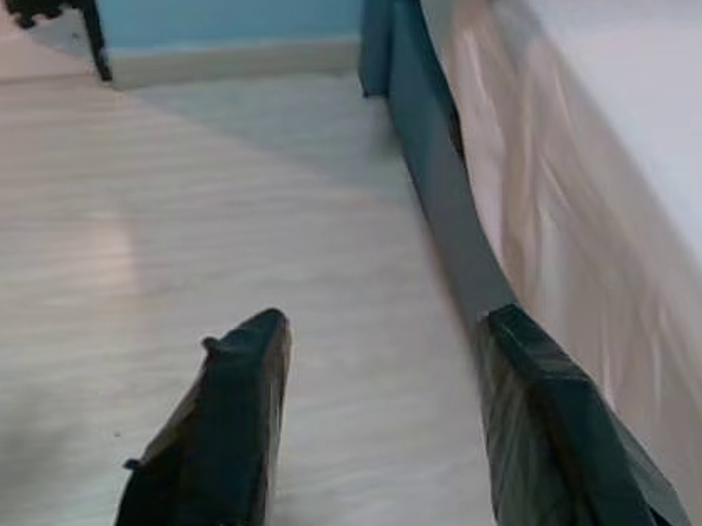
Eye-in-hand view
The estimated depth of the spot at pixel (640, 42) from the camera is 538 millimeters.
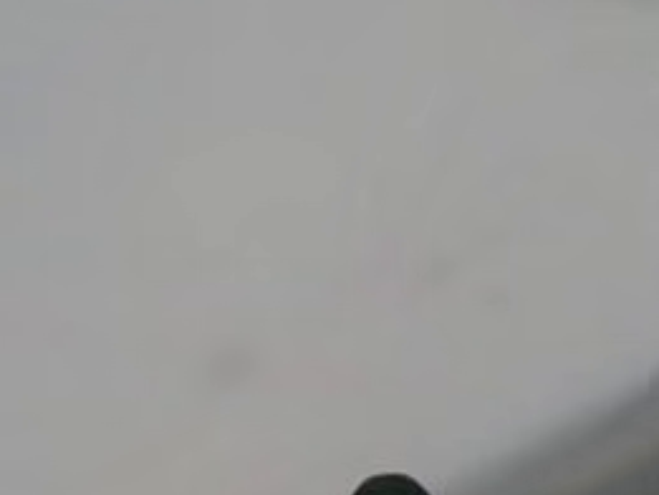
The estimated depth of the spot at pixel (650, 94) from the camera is 545 millimeters.
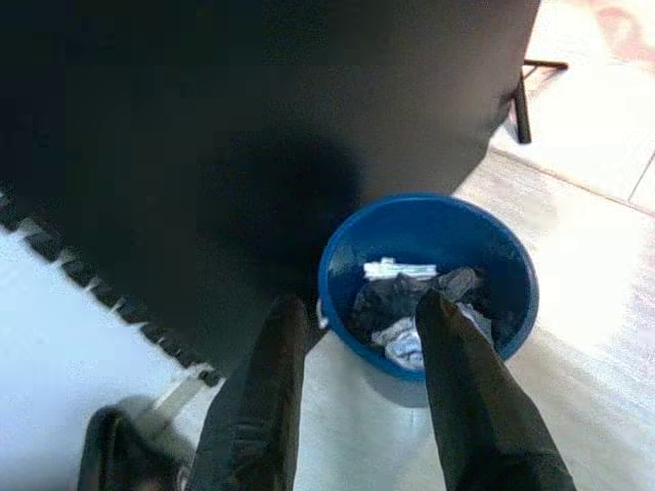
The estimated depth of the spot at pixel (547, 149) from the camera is 987 millimeters.
